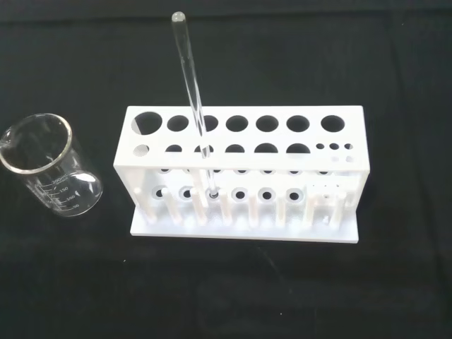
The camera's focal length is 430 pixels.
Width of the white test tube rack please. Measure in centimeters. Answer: 13.1 centimeters
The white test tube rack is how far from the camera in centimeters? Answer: 36.9 centimeters
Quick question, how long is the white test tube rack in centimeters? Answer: 22.5 centimeters
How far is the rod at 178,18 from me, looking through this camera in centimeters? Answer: 25.3 centimeters
